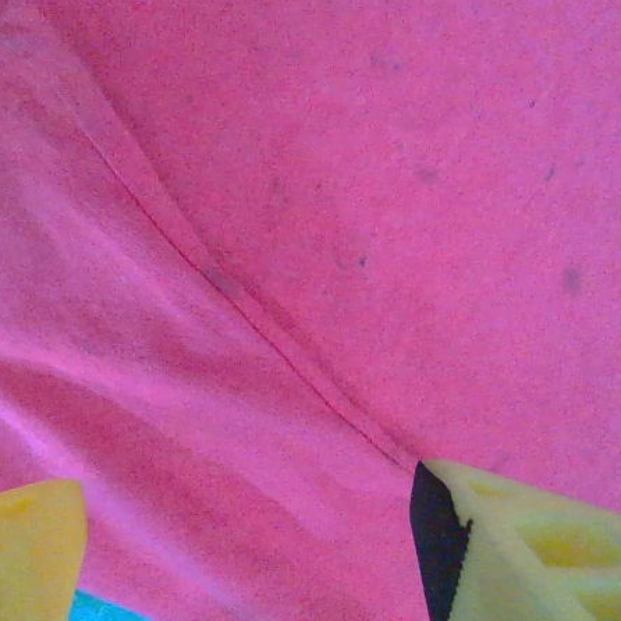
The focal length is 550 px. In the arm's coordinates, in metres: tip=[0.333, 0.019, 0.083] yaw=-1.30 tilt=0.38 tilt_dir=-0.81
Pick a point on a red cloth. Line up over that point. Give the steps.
Red cloth: pixel (216, 238)
Going straight down, the gripper lands at: (164, 344)
Error right in the picture: about 0.017 m
Error up in the picture: about 0.030 m
Picture right, in the arm's axes = (cos(yaw), sin(yaw)) = (cos(-1.30), sin(-1.30)) = (0.267, -0.964)
Picture up, in the arm's axes = (-sin(yaw), cos(yaw)) = (0.964, 0.267)
Move = error right * picture right + error up * picture up = 0.017 * (0.267, -0.964) + 0.030 * (0.964, 0.267) = (0.033, -0.008) m
Target = tip + move = (0.333, 0.019) + (0.033, -0.008) = (0.366, 0.011) m
Length of the move = sqrt(0.033^2 + (-0.008)^2) = 0.034 m
Lined up to begin with (within 0.02 m)? 0.034 >= 0.02, so no
